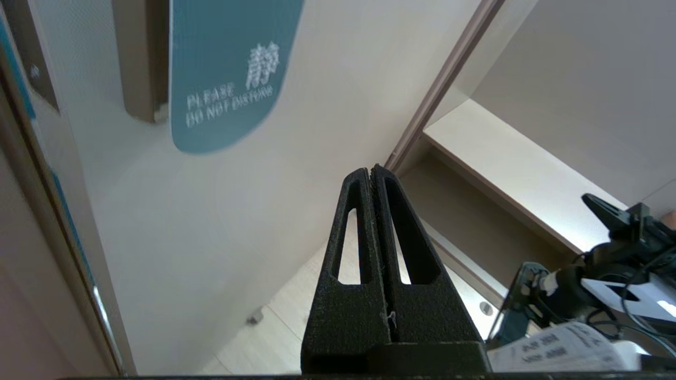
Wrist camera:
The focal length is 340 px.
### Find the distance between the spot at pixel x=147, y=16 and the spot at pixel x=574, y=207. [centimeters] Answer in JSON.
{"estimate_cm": 127.7}

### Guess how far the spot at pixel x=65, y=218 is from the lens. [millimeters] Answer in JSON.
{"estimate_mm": 270}

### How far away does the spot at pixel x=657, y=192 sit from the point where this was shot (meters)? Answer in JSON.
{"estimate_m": 1.105}

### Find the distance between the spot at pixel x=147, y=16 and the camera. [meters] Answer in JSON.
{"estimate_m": 0.180}

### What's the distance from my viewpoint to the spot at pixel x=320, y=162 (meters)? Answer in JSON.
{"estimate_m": 0.605}

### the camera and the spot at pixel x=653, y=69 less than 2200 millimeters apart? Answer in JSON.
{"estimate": true}

